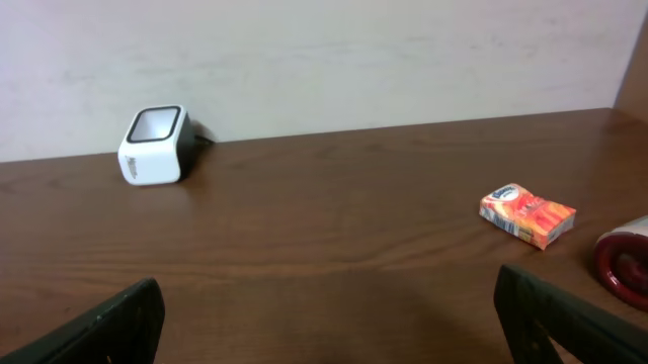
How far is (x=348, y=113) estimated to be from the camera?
2.014ft

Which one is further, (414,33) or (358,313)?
(414,33)

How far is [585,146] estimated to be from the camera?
506mm

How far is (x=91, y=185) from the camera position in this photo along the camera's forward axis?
0.537m

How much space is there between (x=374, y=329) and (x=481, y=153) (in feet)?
1.184

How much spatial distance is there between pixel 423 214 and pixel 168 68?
0.470m

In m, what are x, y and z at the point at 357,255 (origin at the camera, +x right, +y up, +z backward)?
(0.039, -0.079, -0.346)

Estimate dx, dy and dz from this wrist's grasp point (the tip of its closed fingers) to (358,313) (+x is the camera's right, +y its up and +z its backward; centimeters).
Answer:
(3.3, -8.1, -19.1)

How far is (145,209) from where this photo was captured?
461mm

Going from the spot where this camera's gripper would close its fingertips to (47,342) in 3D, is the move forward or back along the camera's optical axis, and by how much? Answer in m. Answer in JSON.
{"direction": "back", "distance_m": 0.032}

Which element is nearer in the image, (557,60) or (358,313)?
(358,313)

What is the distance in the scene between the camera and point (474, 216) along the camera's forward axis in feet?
1.261

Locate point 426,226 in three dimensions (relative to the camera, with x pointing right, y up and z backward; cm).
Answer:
(12.1, -5.3, -37.6)

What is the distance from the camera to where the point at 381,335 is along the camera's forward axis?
26.6 centimetres

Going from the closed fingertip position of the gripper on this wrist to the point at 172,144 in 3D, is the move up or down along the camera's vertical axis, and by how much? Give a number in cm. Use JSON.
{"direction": "up", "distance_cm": 9.1}

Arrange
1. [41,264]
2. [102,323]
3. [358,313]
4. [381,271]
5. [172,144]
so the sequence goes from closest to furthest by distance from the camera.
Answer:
[102,323]
[358,313]
[381,271]
[41,264]
[172,144]

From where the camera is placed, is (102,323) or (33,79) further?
(33,79)

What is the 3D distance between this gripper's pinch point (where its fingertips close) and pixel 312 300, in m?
0.220

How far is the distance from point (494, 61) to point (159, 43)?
1.872 ft

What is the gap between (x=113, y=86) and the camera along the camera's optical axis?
1.842 feet

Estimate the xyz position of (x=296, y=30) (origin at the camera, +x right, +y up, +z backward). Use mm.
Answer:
(-40, 244, -531)

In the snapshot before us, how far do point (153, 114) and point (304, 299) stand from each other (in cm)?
43.8

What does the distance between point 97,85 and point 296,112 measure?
1.129 ft

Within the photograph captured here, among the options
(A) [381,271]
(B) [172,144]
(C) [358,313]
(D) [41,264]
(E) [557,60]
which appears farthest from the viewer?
(E) [557,60]

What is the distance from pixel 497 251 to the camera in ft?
1.096

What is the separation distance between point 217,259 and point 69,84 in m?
0.453

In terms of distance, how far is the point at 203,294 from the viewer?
318 mm
